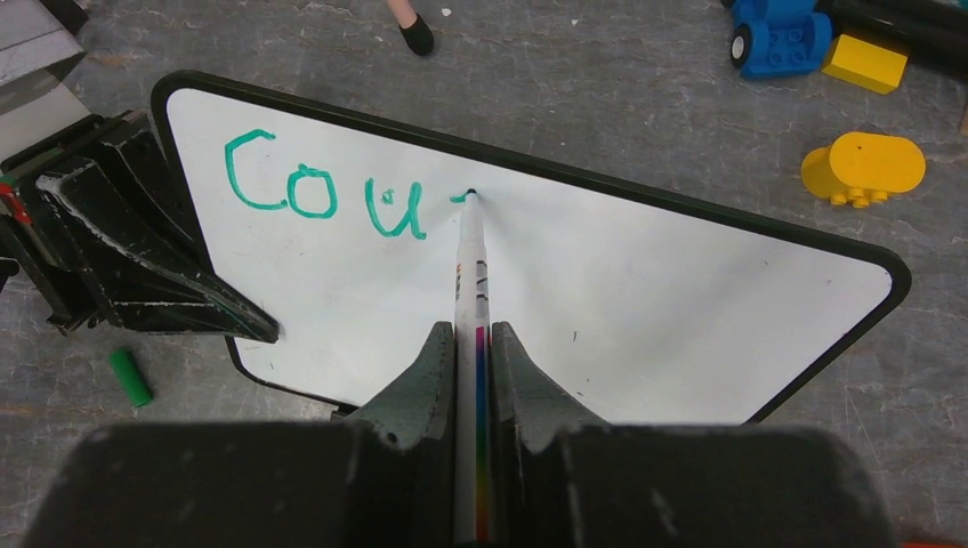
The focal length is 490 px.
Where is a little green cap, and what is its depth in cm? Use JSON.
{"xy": [130, 377], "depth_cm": 34.3}
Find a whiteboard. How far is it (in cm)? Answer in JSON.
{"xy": [639, 308], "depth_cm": 21.4}
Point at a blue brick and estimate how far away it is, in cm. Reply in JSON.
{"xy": [782, 40], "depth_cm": 34.7}
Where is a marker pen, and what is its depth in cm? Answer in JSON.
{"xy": [470, 263], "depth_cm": 15.8}
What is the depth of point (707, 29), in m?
0.371
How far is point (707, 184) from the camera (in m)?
0.359
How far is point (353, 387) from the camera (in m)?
0.311
